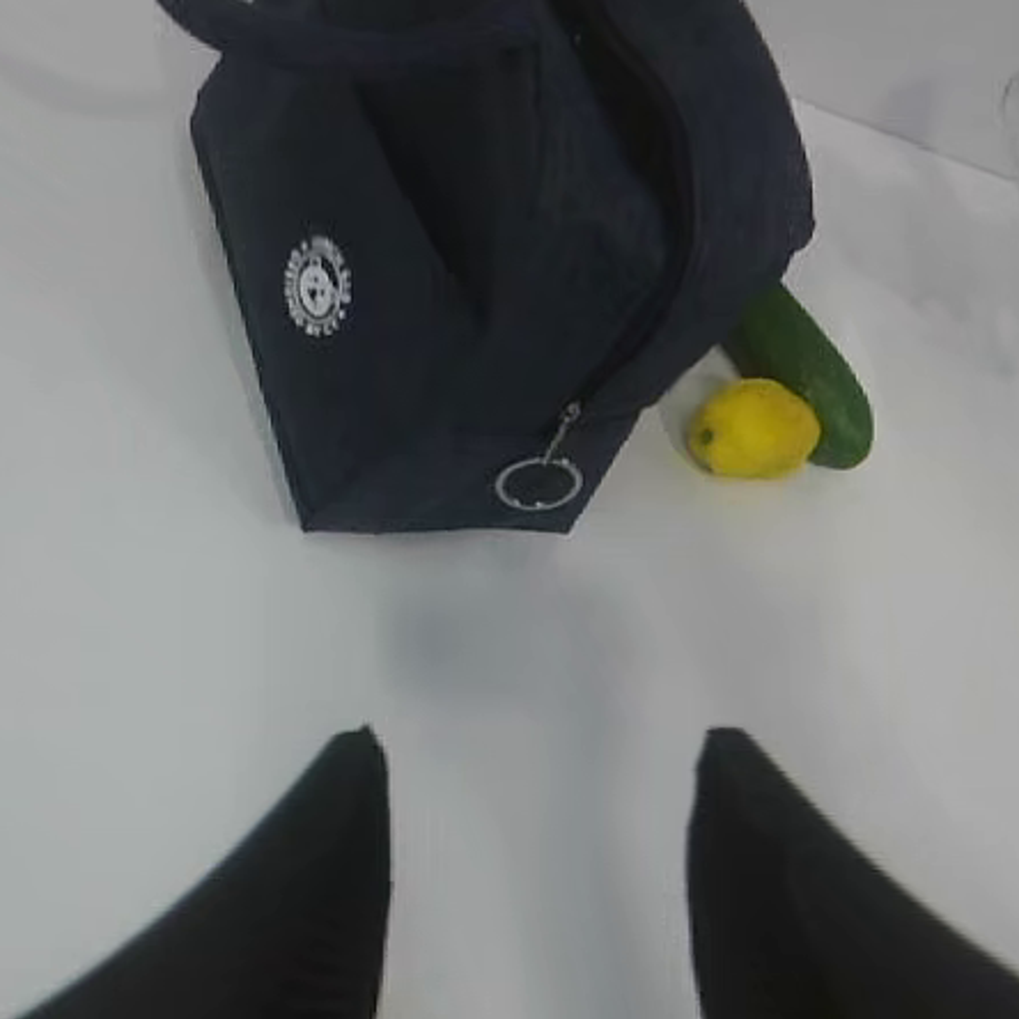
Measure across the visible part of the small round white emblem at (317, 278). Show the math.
Physical span ≈ 3.5 cm
Endpoints: (317, 237), (317, 338)
Span in pixels = 338 − 237 = 101 px
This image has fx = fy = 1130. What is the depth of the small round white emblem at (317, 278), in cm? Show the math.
Distance = focal length × physical span ÷ span in pixels = 1130 × 3.5 ÷ 101 = 39.2 cm
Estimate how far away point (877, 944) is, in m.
0.079
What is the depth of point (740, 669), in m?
0.473
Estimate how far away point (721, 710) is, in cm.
45.9
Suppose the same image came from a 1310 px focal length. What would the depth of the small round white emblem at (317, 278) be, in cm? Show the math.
Distance = focal length × physical span ÷ span in pixels = 1310 × 3.5 ÷ 101 = 45.4 cm
